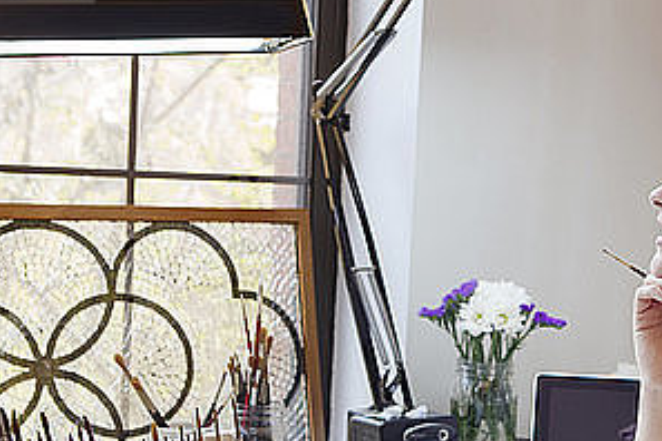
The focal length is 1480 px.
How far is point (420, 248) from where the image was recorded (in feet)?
7.29

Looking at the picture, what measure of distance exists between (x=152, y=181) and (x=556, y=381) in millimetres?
667

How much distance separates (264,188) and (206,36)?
2.87ft

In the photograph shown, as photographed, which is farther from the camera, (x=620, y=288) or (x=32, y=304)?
(x=620, y=288)

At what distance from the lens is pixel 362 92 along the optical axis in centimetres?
233

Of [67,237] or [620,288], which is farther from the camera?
[620,288]

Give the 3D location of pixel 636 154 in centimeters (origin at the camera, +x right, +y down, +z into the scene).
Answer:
(51, -11, 243)

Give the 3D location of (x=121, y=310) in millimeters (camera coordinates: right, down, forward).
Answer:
(-289, 125, 2065)

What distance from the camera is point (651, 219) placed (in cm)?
245

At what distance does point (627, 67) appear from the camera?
2.41 meters

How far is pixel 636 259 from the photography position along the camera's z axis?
244 centimetres

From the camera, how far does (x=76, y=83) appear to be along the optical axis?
2.11 m

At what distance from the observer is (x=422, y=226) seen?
7.30 feet

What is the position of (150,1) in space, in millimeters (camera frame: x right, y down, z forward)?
(-168, -205, 1409)

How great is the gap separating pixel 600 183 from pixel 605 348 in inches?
10.7

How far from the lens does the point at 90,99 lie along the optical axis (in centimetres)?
213

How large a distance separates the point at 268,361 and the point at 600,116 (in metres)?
0.72

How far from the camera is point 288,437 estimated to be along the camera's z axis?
7.05 ft

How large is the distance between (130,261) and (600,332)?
0.80m

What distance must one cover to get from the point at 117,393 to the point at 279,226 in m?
0.34
